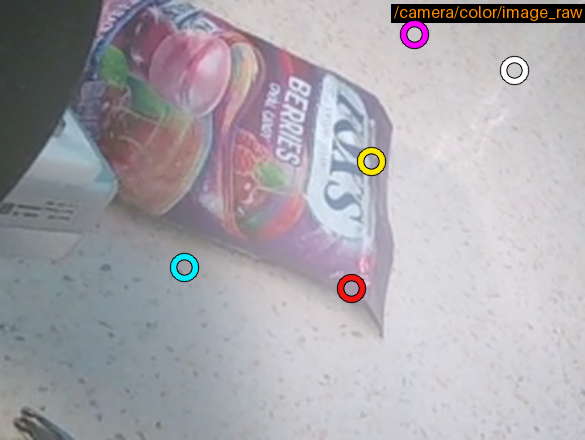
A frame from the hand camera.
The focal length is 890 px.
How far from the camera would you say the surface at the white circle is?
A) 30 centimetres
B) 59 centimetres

B) 59 centimetres

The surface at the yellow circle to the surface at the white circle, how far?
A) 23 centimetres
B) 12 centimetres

A) 23 centimetres

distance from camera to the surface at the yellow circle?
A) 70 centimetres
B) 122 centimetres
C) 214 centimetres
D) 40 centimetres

D) 40 centimetres

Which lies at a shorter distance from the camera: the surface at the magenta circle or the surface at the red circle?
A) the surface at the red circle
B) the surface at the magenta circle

A) the surface at the red circle

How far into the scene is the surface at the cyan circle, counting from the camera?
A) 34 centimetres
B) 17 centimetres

A) 34 centimetres

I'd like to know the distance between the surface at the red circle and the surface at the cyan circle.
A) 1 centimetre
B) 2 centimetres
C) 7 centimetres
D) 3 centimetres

C) 7 centimetres

